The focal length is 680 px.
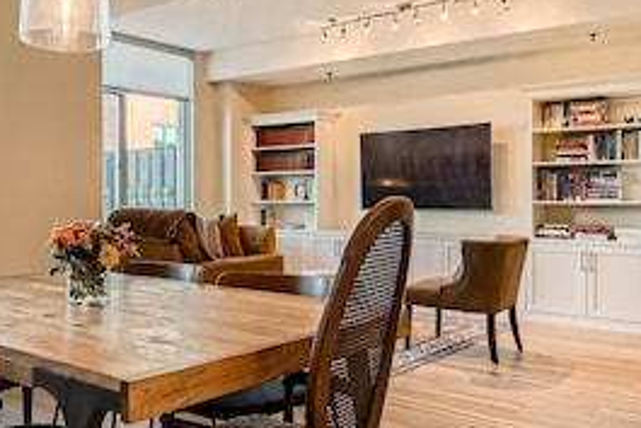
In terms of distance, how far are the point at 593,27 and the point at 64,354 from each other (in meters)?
5.00

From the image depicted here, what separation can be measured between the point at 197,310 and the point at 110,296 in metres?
0.49

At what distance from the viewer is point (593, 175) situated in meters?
5.98

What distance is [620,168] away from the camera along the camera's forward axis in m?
5.91

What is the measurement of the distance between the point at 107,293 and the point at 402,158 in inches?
190

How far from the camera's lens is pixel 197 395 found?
1.39 meters

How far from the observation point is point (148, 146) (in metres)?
7.22

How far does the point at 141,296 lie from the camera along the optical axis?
235cm

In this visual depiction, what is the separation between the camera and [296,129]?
754cm

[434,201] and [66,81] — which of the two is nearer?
[66,81]

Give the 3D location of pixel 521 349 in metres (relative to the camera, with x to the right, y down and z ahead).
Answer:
(1.38, 0.93, 4.77)

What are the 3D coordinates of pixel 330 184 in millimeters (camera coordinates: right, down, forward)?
(99, -330, 7430)

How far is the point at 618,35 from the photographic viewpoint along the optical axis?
560 cm

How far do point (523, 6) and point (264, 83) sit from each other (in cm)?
335

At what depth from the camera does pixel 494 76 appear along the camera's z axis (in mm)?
6448

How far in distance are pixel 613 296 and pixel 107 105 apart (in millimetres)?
4988

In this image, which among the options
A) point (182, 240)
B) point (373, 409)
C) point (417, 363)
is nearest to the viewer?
point (373, 409)

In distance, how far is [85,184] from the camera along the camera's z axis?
4121 millimetres

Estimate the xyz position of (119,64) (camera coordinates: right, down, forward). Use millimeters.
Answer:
(-2053, -1539, 6805)

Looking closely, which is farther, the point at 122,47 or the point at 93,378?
the point at 122,47

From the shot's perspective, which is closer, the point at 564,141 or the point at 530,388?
the point at 530,388

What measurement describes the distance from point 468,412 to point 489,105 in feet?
12.2

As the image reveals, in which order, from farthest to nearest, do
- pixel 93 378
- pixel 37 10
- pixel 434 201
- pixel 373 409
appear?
pixel 434 201 → pixel 37 10 → pixel 373 409 → pixel 93 378
